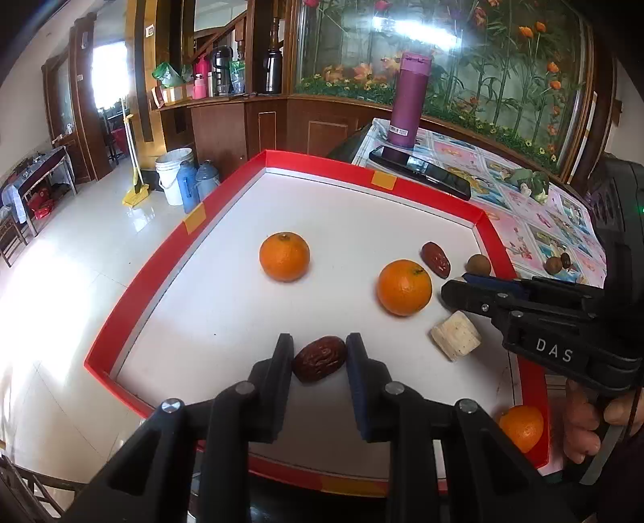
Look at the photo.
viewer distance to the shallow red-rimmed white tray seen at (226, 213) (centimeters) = 20.3
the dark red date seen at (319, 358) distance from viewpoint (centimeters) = 11.2
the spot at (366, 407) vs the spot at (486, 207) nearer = spot at (366, 407)
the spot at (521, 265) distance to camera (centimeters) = 22.2
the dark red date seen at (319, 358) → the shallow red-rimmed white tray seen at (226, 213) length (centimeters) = 15.4
